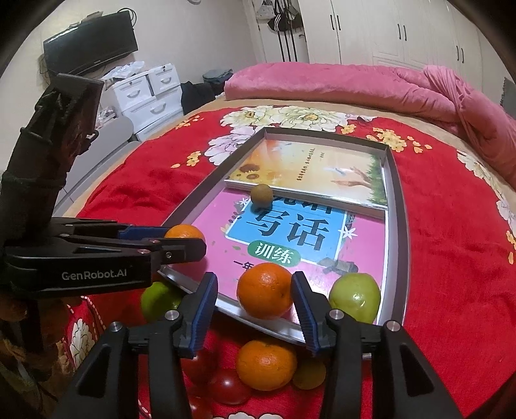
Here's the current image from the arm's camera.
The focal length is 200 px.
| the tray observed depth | 17.4cm |
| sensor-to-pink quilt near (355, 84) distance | 46.2cm |
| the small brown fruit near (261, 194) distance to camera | 21.2cm |
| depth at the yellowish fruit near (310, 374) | 10.0cm |
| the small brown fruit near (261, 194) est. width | 2.5cm |
